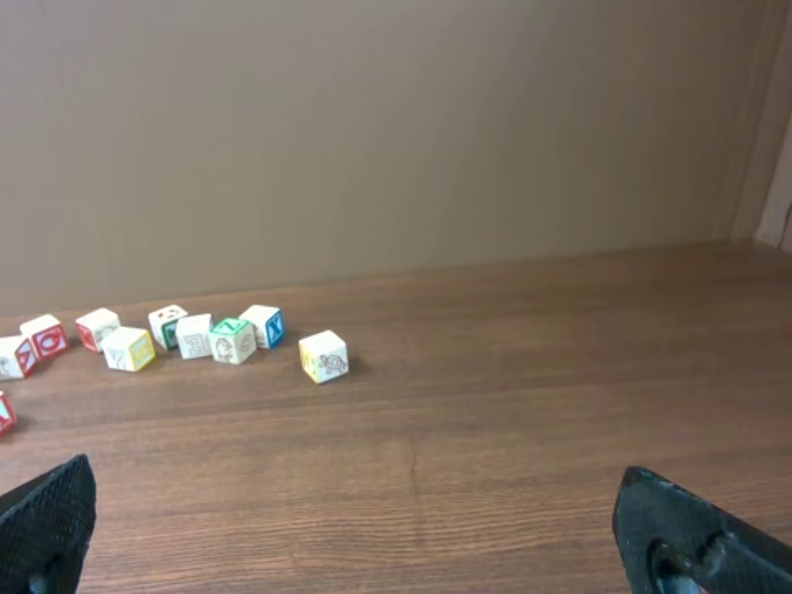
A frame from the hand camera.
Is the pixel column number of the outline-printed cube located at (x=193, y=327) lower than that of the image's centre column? yes
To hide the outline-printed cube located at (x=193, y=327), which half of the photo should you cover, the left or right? left
